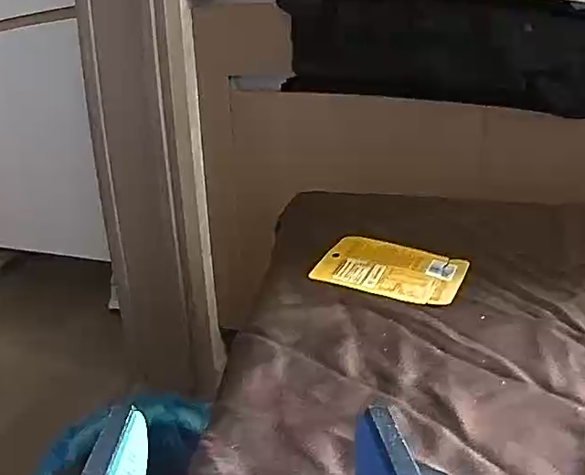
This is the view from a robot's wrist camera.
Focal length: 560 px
**Question:** Depth reading at the spot at (x=220, y=339)?
(a) 119.1 cm (b) 184.6 cm
**Answer:** a

**Question:** Does the gap between the lens and the spot at (x=326, y=184) exceed 50 cm?
(a) No (b) Yes
**Answer:** b

**Question:** So which is further, the spot at (x=411, y=214) or the spot at (x=60, y=368)?
(a) the spot at (x=60, y=368) (b) the spot at (x=411, y=214)
**Answer:** a

**Question:** The spot at (x=40, y=25): less than 200 cm from camera?
(a) Yes (b) No
**Answer:** a

**Question:** Depth of the spot at (x=157, y=96) from the viewer?
(a) 54.9 cm (b) 87.0 cm (c) 137.7 cm
**Answer:** b

**Question:** Give me the direct distance from the spot at (x=533, y=436) to the spot at (x=157, y=96).
(a) 9.7 cm (b) 19.2 cm (c) 74.6 cm (d) 37.8 cm
**Answer:** c

**Question:** How far is the spot at (x=533, y=436) from me, looking through this camera?
(a) 15.6 cm (b) 34.2 cm
**Answer:** b

